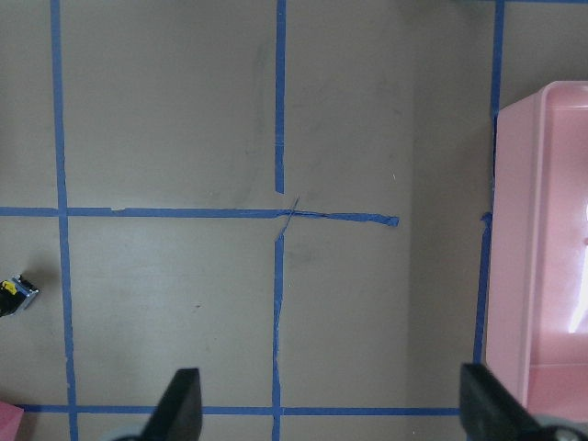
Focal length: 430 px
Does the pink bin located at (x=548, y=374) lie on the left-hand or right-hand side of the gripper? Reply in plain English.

Relative to the end effector, the pink bin located at (x=548, y=374) falls on the right.

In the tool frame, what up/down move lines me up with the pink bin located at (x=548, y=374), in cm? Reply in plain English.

The gripper's vertical error to the pink bin located at (x=548, y=374), expressed in its own frame, is 15.1 cm down.

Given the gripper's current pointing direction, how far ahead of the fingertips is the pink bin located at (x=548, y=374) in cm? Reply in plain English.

The axial distance from the jaws to the pink bin located at (x=548, y=374) is 31.6 cm.

